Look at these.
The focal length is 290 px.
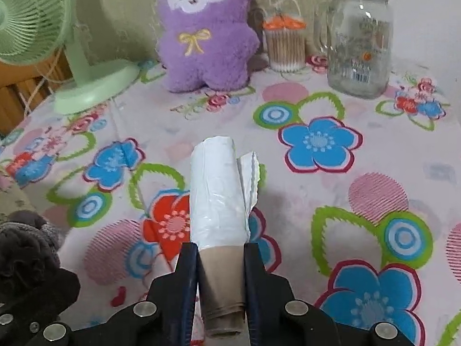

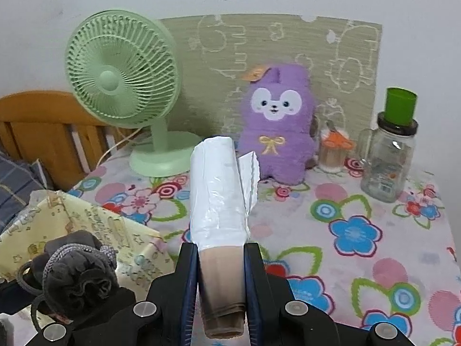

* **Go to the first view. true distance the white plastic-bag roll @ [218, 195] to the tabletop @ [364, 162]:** 18 cm
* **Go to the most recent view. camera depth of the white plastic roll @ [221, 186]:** 14 cm
